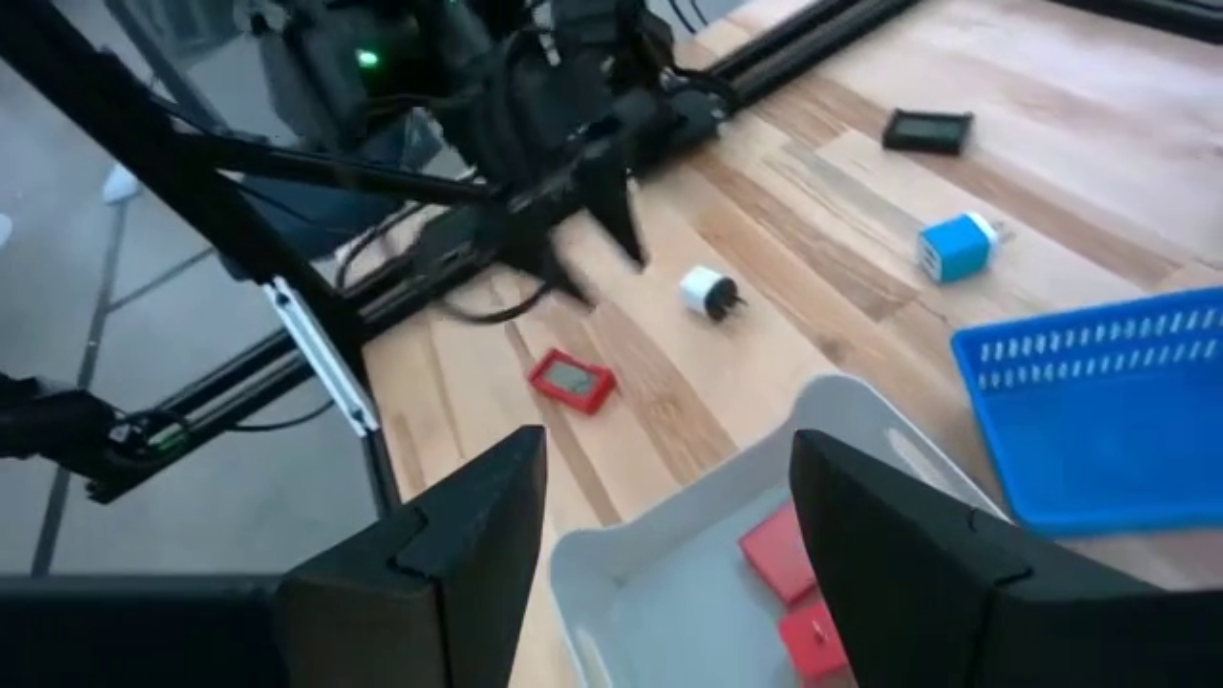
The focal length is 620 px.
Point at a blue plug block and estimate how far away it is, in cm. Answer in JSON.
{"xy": [958, 241], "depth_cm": 41.5}
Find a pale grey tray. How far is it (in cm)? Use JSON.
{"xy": [669, 610], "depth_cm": 36.0}
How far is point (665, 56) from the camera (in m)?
0.578
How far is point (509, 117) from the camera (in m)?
0.335
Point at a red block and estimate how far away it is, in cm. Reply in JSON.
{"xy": [771, 545], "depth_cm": 34.2}
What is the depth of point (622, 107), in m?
0.397
